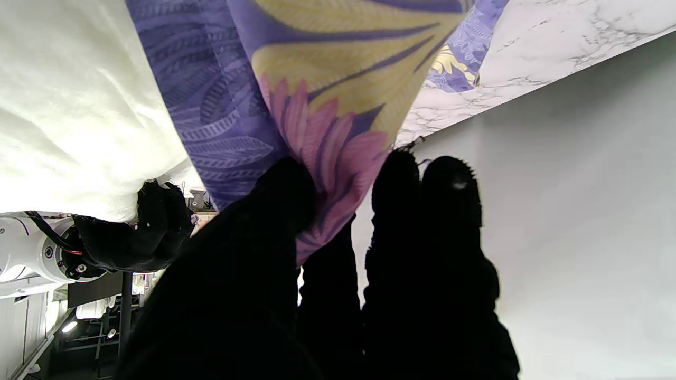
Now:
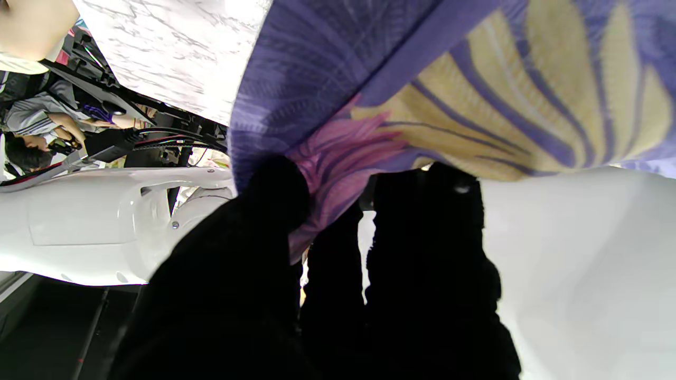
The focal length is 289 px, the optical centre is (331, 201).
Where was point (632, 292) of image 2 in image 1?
[497, 218]
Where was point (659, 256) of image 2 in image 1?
[505, 185]
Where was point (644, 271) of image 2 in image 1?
[499, 199]
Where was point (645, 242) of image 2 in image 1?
[495, 178]
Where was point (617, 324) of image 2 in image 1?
[495, 246]
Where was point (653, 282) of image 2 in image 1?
[506, 205]
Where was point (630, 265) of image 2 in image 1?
[491, 198]
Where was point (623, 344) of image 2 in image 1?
[503, 259]
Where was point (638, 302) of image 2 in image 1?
[502, 224]
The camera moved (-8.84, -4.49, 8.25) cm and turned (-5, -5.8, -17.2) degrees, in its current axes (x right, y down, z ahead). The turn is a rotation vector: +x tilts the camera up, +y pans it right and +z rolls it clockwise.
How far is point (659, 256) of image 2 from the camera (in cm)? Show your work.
Same point in image 1: (505, 185)
Lens distortion: too large to triangulate
Depth by eye ~ 36.7 cm
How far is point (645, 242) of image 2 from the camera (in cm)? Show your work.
Same point in image 1: (495, 178)
Lens distortion: too large to triangulate
Depth by eye ~ 38.4 cm
